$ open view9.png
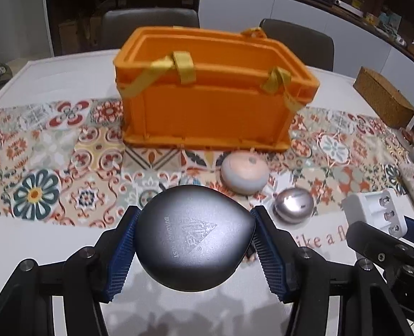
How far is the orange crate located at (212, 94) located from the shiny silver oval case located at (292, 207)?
18.9 cm.
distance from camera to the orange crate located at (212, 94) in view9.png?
28.2 cm.
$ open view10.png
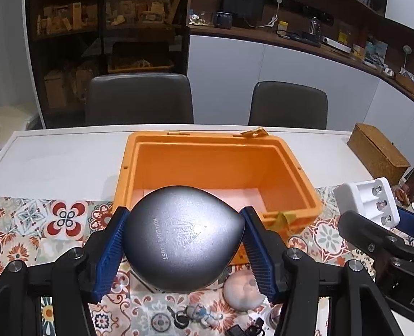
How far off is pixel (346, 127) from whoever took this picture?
152.5 cm.
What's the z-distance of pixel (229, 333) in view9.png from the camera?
19.6 cm.
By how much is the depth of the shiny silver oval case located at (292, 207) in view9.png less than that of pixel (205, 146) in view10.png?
11.6 cm.
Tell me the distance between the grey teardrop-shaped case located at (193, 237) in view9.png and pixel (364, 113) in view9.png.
72.8 cm.
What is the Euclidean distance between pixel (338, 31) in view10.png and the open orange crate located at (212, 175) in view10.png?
188.3 cm.
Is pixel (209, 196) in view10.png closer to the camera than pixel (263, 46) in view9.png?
Yep.
